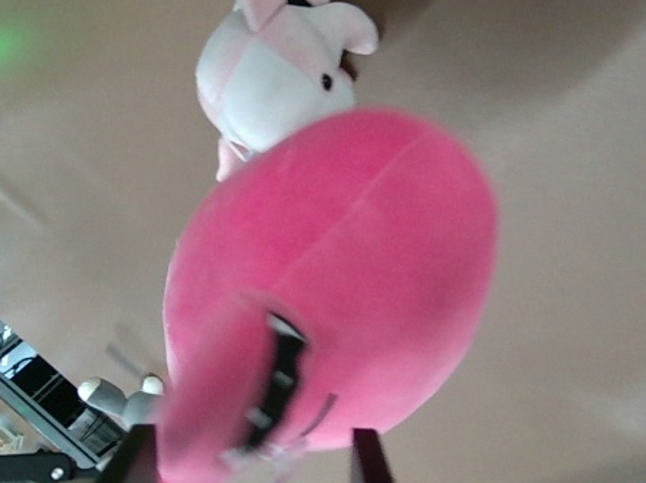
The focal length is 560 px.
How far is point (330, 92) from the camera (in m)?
0.375
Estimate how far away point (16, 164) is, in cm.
88.6
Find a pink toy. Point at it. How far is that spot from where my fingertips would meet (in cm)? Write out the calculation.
Where the fingertips would meet: pixel (252, 478), depth ~ 16.4 cm
Pink toy: pixel (351, 232), depth ~ 21.5 cm
Ahead = object depth - fingertip depth = 21.5 - 16.4 = 5.1 cm
Right of the fingertips ~ 3.5 cm
Down from the fingertips ~ -7.6 cm
Straight-line distance = sqrt(ahead**2 + right**2 + down**2) = sqrt(5.1**2 + 3.5**2 + (-7.6)**2) = 9.8 cm
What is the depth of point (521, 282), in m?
0.526
